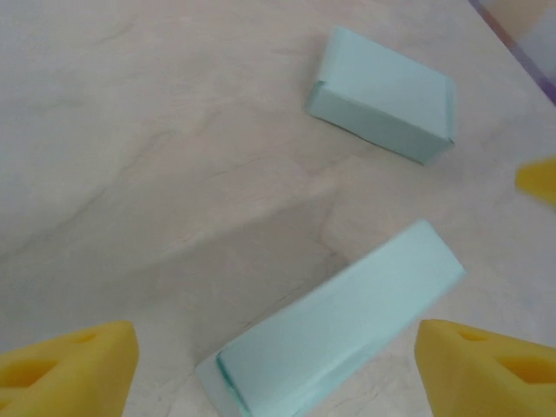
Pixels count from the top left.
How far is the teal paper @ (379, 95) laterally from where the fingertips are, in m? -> Right by 0.109 m.
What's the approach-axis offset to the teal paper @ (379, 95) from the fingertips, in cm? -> 29.7 cm.
